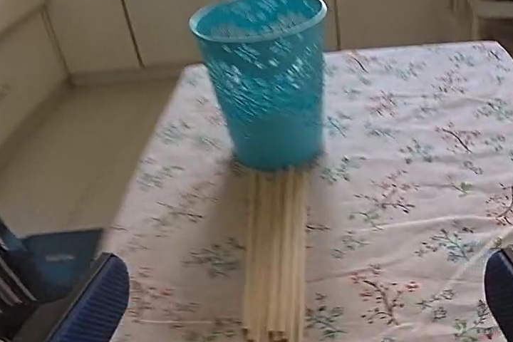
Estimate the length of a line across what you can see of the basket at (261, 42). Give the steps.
Real span ≈ 10.7 cm
Edges: (211, 80), (323, 80)
Apparent span = 323 - 211 = 112 px
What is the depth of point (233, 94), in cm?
40.3
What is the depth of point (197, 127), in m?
0.539
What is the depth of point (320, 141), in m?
0.480
